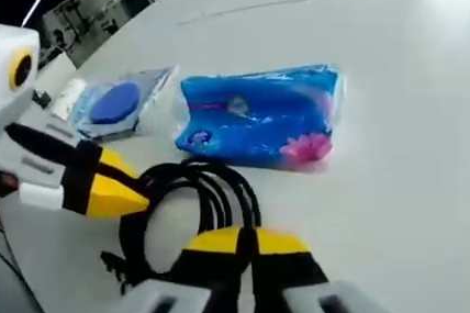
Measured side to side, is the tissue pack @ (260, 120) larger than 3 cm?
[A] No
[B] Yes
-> B
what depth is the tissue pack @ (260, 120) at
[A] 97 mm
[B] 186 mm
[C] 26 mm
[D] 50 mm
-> B
